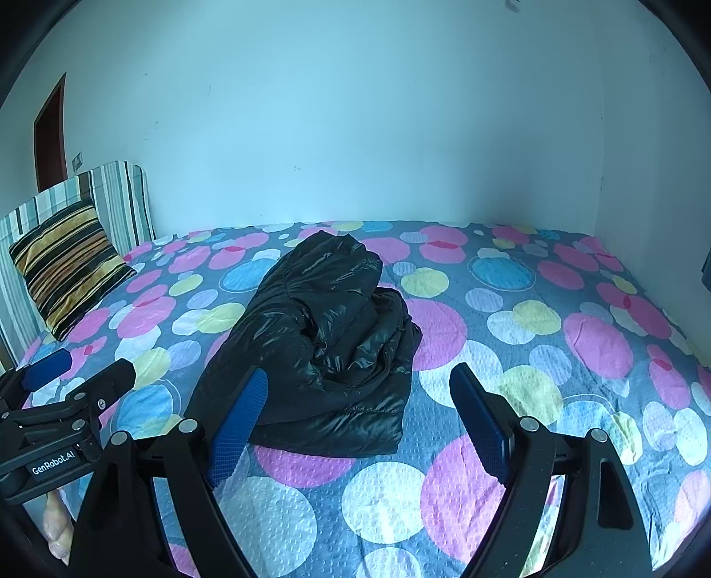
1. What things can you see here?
I can see a black puffy garment, a dotted bed cover, a striped pillow, a striped headboard, a pale wall, part of a brown door frame and black grippers.
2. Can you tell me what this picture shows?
A crumpled, shiny black puffy garment lies on a bed with a colorful polka-dot cover, with black gripper jaws with blue pads in the foreground.
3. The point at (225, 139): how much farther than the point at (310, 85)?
11.4 cm.
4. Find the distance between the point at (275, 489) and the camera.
21.1 cm.
